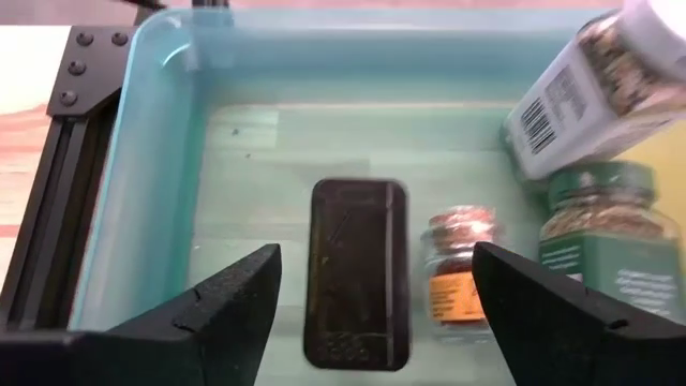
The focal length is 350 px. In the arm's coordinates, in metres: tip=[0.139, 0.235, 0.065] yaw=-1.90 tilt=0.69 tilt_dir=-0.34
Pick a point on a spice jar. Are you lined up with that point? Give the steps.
Spice jar: at (606, 97)
Going straight down, the gripper lands at: (364, 280)
Offset right in the picture ≈ 0.088 m
Offset up in the picture ≈ 0.060 m
Picture right, in the arm's axes = (cos(yaw), sin(yaw)) = (cos(-1.90), sin(-1.90)) = (-0.323, -0.946)
Picture up, in the arm's axes = (-sin(yaw), cos(yaw)) = (0.946, -0.323)
Move = offset right · picture right + offset up · picture up = 0.088 · (-0.323, -0.946) + 0.060 · (0.946, -0.323) = (0.028, -0.103) m
Target = tip + move = (0.139, 0.235) + (0.028, -0.103) = (0.167, 0.132) m
Distance to move = √(0.028² + (-0.103)²) = 0.107 m
Lined up (within 0.02 m)? 0.107 ≥ 0.02, so no
